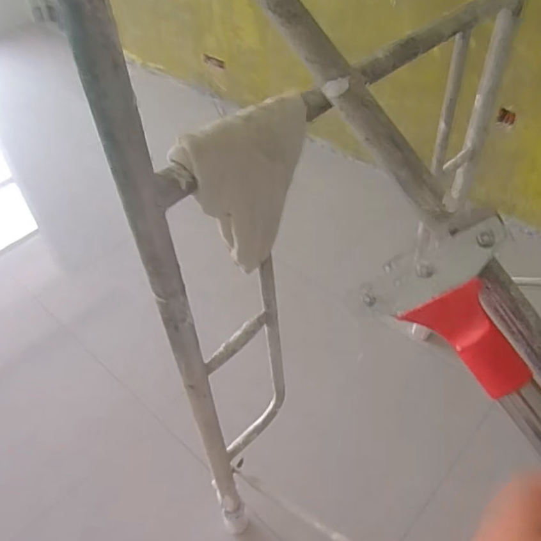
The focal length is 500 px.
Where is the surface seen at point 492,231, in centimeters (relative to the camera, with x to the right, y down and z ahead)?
(12.2, -2.2, 27.7)

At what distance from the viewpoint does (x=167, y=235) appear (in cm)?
61.9

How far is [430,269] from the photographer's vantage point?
28.9cm

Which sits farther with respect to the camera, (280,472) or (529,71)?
(529,71)

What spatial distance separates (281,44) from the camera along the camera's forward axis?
2.636 meters

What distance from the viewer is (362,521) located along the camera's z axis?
134.6cm

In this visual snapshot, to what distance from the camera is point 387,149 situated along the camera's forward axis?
0.293 meters

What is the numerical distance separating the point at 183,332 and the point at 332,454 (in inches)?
33.04

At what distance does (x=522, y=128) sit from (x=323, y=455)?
1.488 m

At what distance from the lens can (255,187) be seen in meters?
0.635

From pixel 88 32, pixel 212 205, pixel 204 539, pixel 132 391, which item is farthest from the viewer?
pixel 132 391

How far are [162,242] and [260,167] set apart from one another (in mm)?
154

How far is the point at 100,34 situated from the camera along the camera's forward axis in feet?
1.436

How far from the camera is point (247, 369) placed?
137.1cm

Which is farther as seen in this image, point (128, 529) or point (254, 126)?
point (128, 529)

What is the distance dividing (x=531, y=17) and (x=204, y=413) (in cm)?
171.0

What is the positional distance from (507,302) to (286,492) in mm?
1259

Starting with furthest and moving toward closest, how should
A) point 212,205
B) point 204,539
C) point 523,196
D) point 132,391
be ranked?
1. point 523,196
2. point 132,391
3. point 204,539
4. point 212,205

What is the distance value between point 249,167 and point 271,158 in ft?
0.154

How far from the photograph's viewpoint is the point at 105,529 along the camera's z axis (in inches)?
60.13

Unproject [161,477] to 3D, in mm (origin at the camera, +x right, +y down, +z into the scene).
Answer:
(-350, 663, 1618)

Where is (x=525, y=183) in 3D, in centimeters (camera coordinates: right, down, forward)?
(107.2, -36.6, 211.7)

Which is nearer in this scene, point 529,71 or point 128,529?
point 128,529
